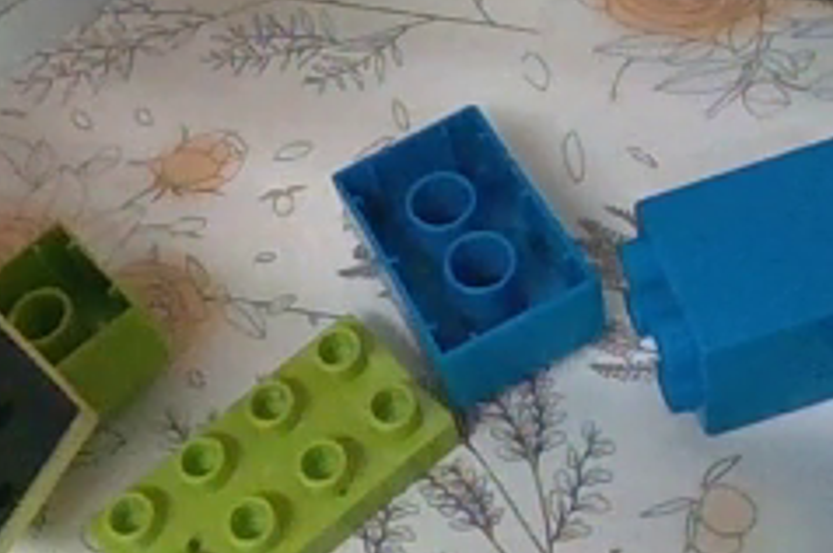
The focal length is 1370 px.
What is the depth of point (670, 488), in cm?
23.6
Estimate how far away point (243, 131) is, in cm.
30.9
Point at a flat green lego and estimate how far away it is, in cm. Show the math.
Position in the image: (274, 488)
Opposite edges: (216, 418), (329, 552)
Size in pixels = sqrt((329 - 216)^2 + (552 - 418)^2) = 175 px
True size: about 3.2 cm
Distance from the camera = focal length * true size / size in pixels = 1370 * 3.2 / 175 = 25.1 cm
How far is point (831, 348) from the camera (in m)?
0.223
